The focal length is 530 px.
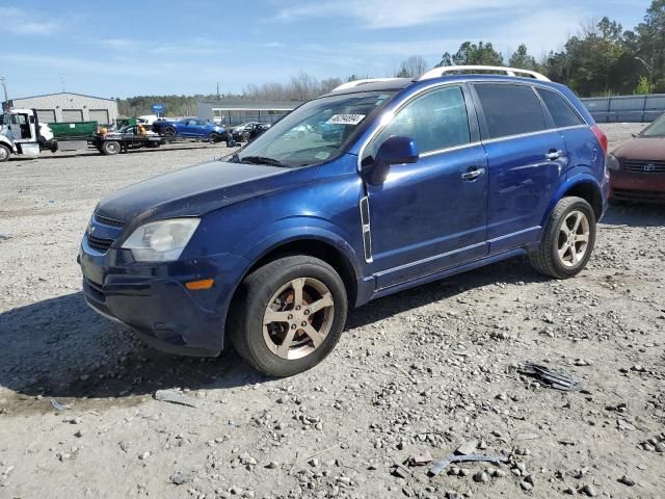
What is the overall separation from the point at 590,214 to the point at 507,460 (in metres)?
3.37

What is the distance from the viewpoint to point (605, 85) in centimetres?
7231

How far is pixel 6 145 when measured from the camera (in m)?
24.6

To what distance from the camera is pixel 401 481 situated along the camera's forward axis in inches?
96.3

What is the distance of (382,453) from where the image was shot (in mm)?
2648

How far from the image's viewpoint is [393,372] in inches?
137

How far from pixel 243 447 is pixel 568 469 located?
1574 millimetres

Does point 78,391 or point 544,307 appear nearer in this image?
point 78,391

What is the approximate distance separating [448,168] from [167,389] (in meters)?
2.49

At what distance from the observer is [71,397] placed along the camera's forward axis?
3309 millimetres

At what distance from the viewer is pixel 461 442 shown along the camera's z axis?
2711 millimetres

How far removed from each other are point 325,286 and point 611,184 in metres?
6.32

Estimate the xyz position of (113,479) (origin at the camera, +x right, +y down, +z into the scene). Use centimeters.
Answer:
(-104, 109, 253)

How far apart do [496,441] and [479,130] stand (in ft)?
8.29

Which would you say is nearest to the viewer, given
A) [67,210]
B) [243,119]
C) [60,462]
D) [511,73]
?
[60,462]

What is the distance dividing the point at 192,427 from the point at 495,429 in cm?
163

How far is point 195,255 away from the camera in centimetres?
304

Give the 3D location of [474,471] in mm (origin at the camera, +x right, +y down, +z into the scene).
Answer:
(660, 1033, 2490)

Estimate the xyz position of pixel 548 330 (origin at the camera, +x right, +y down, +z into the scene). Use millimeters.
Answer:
(1614, 603, 4004)

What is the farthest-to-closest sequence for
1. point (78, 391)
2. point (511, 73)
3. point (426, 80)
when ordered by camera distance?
point (511, 73)
point (426, 80)
point (78, 391)

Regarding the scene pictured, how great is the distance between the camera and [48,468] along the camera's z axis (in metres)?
2.63

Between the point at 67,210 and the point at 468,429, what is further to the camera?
the point at 67,210

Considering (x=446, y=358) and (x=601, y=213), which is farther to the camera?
(x=601, y=213)
